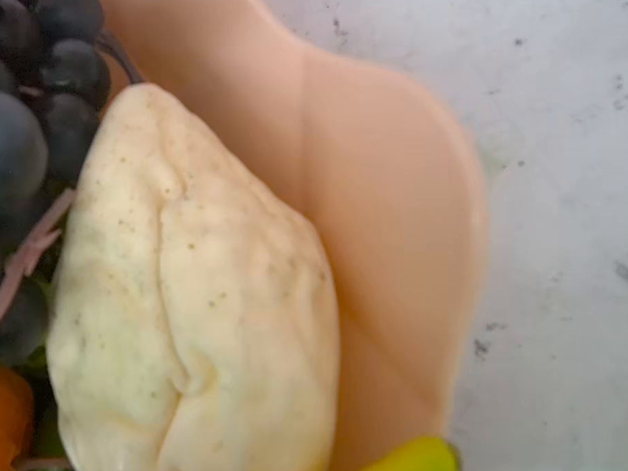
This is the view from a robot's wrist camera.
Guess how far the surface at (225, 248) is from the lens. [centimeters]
approx. 9.2 centimeters
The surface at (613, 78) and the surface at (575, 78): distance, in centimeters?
approx. 0.7 centimeters
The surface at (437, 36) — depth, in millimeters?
approx. 151 millimeters
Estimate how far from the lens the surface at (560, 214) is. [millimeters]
approx. 140 millimeters
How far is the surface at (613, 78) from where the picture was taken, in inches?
approx. 5.5 inches
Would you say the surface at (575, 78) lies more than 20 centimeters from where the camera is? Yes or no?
no
